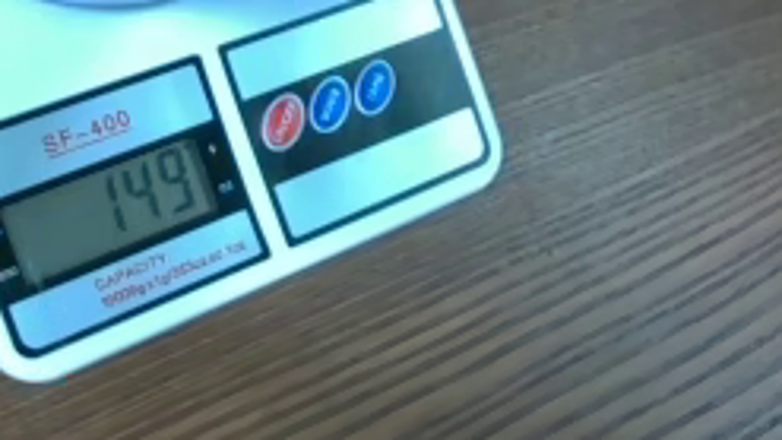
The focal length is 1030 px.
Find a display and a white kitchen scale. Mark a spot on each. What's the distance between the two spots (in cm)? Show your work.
Display: at (90, 216), depth ≈ 25.2 cm
White kitchen scale: at (182, 121), depth ≈ 26.2 cm
Offset in the image plane ≈ 3.2 cm
Depth offset = 26.2 − 25.2 = 1.0 cm
Straight-line distance = √(offset in the image plane² + depth offset²) = √(3.2² + 1.0²) = 3.4 cm
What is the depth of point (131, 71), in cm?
25.8
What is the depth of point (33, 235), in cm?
24.6
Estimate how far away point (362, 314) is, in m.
0.289
